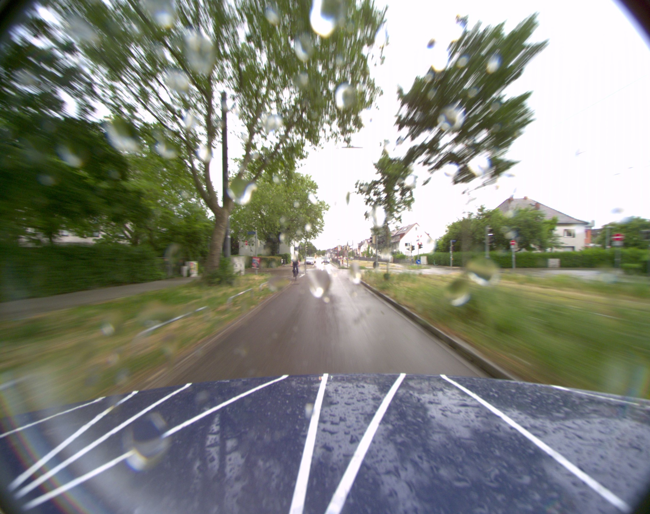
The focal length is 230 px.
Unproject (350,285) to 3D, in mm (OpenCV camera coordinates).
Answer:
(1337, 1441, 12565)

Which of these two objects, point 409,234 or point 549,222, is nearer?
point 549,222

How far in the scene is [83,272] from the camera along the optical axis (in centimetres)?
878

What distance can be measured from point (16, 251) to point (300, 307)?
876cm

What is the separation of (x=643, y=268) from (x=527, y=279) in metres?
9.24

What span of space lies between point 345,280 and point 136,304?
11.0 meters

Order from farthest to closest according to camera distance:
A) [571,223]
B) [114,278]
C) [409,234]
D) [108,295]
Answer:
[409,234] → [571,223] → [114,278] → [108,295]

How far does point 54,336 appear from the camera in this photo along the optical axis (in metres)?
4.55

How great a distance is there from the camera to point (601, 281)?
30.3ft

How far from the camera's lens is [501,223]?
2834 cm

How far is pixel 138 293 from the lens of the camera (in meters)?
9.20

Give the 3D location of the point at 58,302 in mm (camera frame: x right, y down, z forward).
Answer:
(-8698, 1377, 7411)

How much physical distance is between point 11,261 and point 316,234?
33.4 metres

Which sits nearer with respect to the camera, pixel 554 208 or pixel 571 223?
pixel 571 223

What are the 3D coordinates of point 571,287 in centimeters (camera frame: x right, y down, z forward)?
(1114, 129, 1036)

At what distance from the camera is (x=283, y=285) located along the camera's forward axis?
1341cm

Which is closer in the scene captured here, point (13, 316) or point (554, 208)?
point (13, 316)

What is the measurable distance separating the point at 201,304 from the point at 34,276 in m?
5.31

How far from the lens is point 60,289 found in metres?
8.02

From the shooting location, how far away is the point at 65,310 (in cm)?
642

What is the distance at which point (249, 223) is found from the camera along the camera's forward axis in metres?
28.9

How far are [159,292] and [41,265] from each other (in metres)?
3.32

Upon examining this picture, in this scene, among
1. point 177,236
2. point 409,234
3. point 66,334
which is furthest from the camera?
point 409,234
